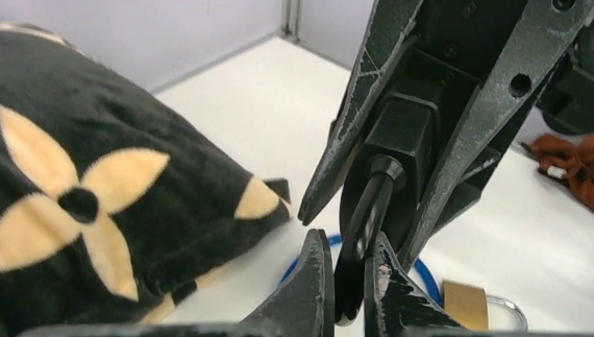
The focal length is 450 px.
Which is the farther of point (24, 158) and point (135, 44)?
point (135, 44)

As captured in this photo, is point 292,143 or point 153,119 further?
point 292,143

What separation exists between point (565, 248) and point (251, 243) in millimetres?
421

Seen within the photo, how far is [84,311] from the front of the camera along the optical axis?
0.376 m

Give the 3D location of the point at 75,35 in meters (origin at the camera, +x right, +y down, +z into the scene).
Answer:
(-0.285, -0.172, 0.633)

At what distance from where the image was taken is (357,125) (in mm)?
163

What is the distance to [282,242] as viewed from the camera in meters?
0.540

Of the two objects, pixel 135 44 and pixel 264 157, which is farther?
pixel 135 44

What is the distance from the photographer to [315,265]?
10.9 cm

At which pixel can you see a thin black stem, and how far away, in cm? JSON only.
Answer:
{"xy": [366, 224], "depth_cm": 12.6}

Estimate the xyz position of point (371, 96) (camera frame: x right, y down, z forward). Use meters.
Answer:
(0.028, -0.026, 0.164)

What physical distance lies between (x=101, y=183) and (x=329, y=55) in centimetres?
67.3

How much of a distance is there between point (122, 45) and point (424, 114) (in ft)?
2.094

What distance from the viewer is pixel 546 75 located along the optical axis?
0.513 feet

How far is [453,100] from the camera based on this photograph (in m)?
0.185

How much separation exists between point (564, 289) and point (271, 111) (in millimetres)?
491

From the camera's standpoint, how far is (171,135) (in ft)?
1.457

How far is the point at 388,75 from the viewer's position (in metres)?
0.166
